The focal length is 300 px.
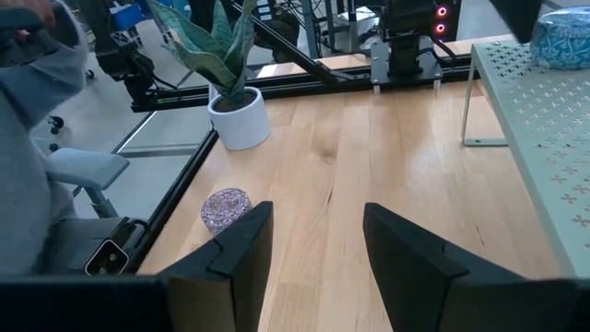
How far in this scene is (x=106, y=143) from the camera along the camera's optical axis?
2.483 m

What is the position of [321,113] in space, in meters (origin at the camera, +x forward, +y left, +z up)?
(0.562, -0.053, 0.094)

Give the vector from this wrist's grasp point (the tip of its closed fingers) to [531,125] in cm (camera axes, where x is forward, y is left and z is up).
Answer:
(11.6, -17.0, 4.7)

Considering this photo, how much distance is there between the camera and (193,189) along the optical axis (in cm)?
47.4

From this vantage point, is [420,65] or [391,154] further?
[420,65]

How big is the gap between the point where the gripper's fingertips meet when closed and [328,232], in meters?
0.256

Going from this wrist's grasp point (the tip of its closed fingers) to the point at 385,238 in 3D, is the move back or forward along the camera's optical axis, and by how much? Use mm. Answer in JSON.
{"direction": "back", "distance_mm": 23}

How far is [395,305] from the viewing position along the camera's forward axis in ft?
0.269

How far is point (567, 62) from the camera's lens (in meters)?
0.263

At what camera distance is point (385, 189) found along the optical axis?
0.389 metres

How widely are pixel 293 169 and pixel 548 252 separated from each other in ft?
1.013

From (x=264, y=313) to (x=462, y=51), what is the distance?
634 mm

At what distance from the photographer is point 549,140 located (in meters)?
0.210

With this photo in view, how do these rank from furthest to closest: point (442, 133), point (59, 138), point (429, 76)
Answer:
point (59, 138)
point (429, 76)
point (442, 133)

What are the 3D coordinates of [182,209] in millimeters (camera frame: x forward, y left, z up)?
(443, 164, -68)

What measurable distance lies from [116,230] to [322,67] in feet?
1.478

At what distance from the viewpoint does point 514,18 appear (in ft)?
0.882

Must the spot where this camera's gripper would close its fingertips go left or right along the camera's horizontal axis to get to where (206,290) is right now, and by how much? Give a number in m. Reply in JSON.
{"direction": "left", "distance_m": 0.025}

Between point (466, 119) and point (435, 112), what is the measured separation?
0.279 feet

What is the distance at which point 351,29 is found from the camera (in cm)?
293.9

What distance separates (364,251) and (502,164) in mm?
217

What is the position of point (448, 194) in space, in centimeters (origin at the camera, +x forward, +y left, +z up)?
(36.1, -18.8, -3.6)

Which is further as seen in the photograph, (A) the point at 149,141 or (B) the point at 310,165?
(A) the point at 149,141

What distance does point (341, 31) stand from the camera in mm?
2936

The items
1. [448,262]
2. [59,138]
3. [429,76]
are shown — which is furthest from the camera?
[59,138]

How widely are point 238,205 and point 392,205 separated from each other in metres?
0.188

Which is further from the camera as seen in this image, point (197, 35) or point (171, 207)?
point (171, 207)
